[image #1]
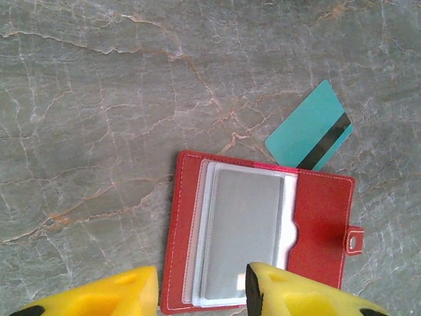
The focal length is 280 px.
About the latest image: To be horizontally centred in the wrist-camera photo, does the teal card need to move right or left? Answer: Left.
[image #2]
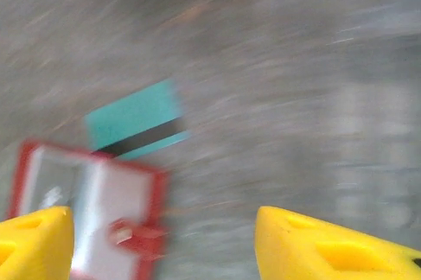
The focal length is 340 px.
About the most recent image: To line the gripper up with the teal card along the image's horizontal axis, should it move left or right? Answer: Left.
